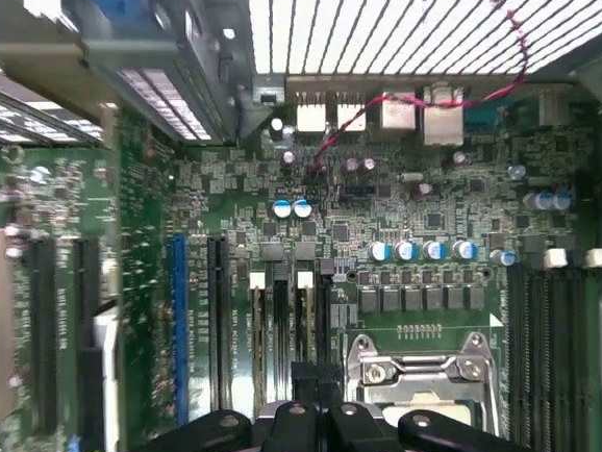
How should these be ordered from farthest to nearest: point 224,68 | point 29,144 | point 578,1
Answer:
point 29,144, point 224,68, point 578,1

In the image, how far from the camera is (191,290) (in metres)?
0.194

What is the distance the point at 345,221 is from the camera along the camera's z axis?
0.654 ft

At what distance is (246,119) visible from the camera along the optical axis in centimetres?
19.3

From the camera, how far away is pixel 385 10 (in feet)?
0.372

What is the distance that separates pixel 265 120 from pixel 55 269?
0.396 feet

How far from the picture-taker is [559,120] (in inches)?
7.12

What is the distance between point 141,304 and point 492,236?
16.1 cm

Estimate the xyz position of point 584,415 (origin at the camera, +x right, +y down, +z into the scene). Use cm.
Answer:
(13.9, 9.3, 20.5)

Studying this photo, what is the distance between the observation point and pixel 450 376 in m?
0.198

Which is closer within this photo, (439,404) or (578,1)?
(578,1)

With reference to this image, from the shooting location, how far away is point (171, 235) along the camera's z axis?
181 millimetres

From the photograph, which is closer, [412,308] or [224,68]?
[224,68]

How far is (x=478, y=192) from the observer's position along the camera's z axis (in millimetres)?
203

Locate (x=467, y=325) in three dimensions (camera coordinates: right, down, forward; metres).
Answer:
(0.081, 0.048, 0.203)

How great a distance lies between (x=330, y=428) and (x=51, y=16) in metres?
0.121

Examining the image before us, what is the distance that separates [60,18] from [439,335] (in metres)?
0.193
